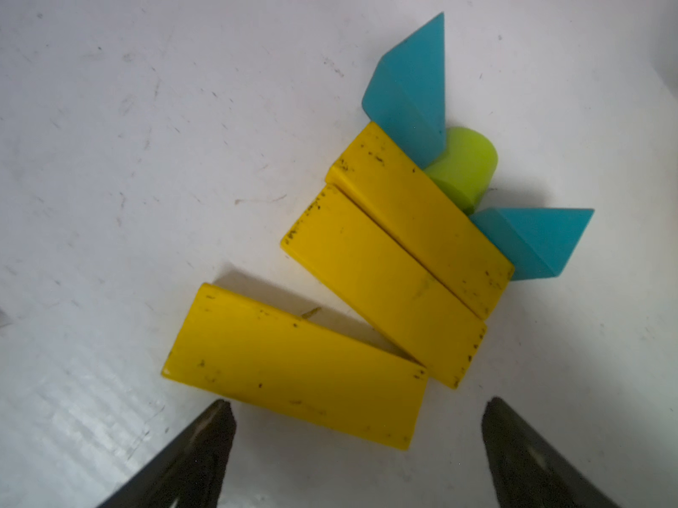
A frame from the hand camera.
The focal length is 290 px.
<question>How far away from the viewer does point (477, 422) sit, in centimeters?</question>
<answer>13.0 centimeters</answer>
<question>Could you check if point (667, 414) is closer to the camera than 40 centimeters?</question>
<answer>yes</answer>
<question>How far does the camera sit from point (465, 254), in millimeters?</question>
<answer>121 millimeters</answer>
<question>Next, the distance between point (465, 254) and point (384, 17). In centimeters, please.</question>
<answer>12.1 centimeters</answer>
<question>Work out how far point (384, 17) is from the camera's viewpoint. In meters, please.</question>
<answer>0.145 meters</answer>
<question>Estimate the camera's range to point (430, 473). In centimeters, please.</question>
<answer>12.1 centimeters</answer>
